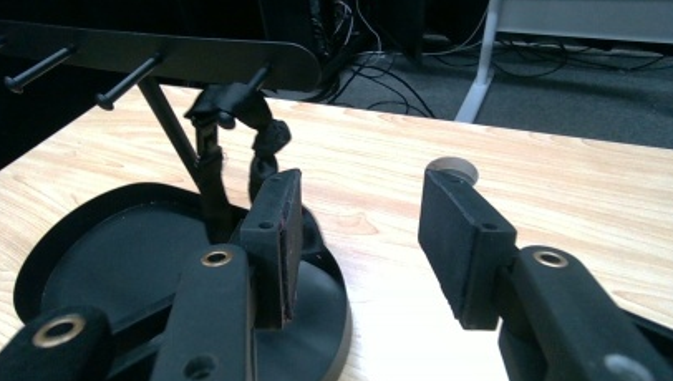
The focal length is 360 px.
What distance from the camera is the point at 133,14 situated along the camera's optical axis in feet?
3.671

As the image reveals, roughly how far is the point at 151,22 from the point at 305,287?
1277 millimetres

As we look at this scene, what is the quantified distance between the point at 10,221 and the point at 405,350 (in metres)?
0.440

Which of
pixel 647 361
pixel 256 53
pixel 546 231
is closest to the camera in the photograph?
pixel 647 361

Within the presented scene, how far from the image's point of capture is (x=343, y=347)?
23.2cm

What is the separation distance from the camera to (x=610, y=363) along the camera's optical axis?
0.046m

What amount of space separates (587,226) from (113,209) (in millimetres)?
439

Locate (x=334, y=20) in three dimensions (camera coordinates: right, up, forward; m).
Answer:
(-0.012, 0.804, 1.691)

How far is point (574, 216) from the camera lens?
0.981 ft

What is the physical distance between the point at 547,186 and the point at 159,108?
32.3 centimetres

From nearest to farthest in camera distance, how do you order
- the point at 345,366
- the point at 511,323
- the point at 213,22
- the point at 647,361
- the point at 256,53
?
the point at 647,361, the point at 511,323, the point at 256,53, the point at 345,366, the point at 213,22

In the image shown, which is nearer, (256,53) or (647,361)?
(647,361)

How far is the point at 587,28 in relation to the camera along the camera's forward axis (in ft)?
4.184

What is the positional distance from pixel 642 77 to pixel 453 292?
1.938 meters

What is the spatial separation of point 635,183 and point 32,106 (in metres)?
1.080

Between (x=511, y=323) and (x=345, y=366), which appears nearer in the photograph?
(x=511, y=323)

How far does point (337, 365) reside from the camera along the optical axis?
0.225m

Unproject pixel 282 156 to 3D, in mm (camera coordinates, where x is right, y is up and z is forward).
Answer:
(-61, 38, 406)

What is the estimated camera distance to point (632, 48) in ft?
5.188

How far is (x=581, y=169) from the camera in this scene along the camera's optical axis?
0.333m

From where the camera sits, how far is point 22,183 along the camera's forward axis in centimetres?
44.1

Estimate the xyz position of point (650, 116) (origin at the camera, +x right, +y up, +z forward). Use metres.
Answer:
(1.154, 0.272, 1.325)

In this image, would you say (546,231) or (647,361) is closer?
(647,361)
